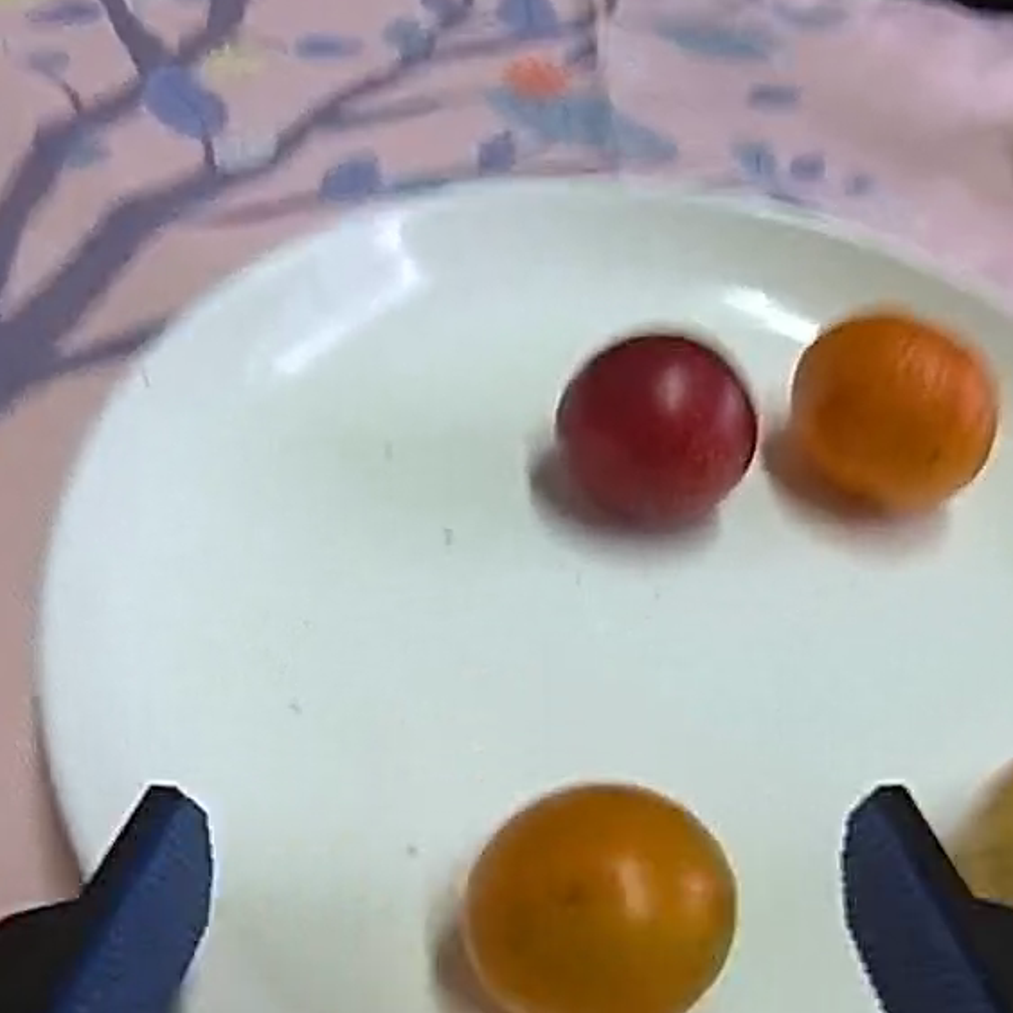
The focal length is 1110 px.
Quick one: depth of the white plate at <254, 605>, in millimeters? 197 mm
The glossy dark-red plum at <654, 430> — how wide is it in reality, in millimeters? 40 mm
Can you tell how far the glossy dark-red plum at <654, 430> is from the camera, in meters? 0.211 m
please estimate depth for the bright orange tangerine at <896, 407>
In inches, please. 8.6 in
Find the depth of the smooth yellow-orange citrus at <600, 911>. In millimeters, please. 134 mm
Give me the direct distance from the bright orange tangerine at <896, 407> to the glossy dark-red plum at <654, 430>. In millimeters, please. 53 mm
